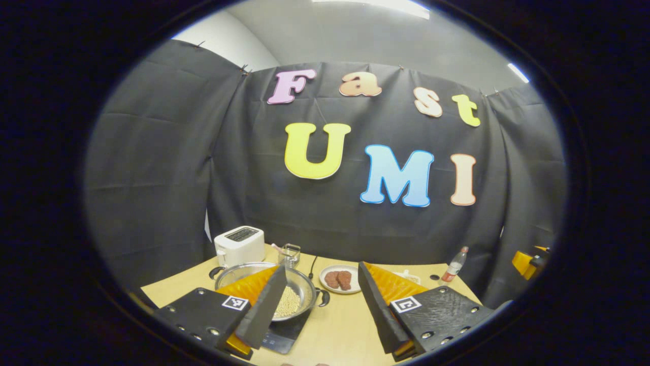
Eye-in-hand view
<question>What's the distance to the white toaster at pixel <238, 245> from the camera position? (in centimeters)</question>
<answer>Around 50.8 centimeters.</answer>
<question>How far from the camera would you say point <249, 234> is? (in centimeters)</question>
<answer>Its depth is about 62.9 centimeters.</answer>
<question>I want the depth gap: how far behind point <397, 114> is point <268, 102>? (in centimeters)</question>
<answer>Something like 12.6 centimeters.</answer>
<question>I want to know how far point <268, 102> is from the white toaster at pixel <238, 245>. (in centimeters)</question>
<answer>Somewhere around 93.9 centimeters.</answer>
<question>How far is point <277, 123> from me, looking through this camera? (in centimeters)</question>
<answer>The depth is 86.1 centimeters.</answer>
<question>distance camera point <266, 231>
(in centimeters)</question>
<answer>Looks like 88.4 centimeters.</answer>
<question>Tell me the distance from the viewpoint to point <229, 79>. (in centimeters)</question>
<answer>Somewhere near 82.7 centimeters.</answer>
